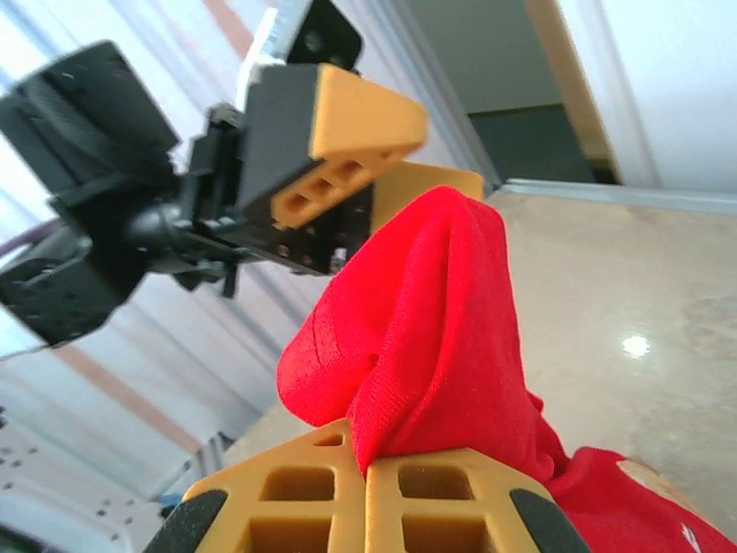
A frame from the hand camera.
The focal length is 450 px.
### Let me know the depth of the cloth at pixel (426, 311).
~3.1 inches

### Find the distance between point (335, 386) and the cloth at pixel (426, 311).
~1.0 inches

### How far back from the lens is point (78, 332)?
~10.6 inches

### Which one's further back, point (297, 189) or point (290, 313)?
Point (290, 313)

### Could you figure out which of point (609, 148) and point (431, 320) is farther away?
Point (609, 148)

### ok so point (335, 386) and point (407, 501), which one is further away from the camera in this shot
Point (335, 386)

